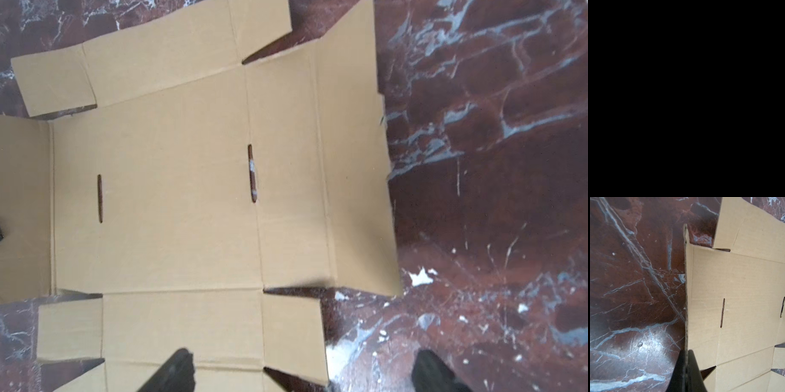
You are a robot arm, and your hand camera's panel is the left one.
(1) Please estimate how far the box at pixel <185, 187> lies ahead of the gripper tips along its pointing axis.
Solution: 14 centimetres more.
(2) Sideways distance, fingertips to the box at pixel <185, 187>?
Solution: 9 centimetres to the left, approximately.
